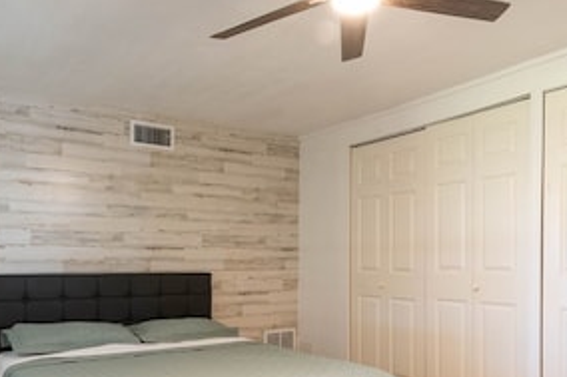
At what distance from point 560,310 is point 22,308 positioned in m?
3.44

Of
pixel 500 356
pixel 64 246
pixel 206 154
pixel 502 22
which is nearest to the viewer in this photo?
pixel 502 22

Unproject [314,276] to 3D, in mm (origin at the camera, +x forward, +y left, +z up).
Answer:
(4968, -289, -830)

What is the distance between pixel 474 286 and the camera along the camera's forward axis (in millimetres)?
3601

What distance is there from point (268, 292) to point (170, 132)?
1652mm

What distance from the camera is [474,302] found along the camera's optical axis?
3594 mm

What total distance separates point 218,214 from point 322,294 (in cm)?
118

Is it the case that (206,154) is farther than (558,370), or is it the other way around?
(206,154)

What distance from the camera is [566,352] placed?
3019 mm

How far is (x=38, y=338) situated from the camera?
10.9 ft

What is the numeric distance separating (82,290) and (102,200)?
70cm

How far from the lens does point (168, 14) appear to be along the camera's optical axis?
273 cm

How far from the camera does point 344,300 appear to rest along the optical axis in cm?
460

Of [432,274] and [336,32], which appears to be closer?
[336,32]

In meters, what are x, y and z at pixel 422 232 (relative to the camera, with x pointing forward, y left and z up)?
(4.01, -1.03, -0.34)

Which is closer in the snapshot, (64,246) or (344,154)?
(64,246)

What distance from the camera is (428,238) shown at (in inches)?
156

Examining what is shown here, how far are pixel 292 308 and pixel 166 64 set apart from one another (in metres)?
2.64

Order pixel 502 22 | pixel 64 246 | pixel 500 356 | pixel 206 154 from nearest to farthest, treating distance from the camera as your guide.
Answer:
pixel 502 22
pixel 500 356
pixel 64 246
pixel 206 154

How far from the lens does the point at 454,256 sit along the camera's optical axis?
3.76 meters

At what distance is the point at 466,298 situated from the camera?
144 inches

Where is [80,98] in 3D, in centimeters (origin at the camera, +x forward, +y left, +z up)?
(407, 146, 62)

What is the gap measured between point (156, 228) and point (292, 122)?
1447 millimetres
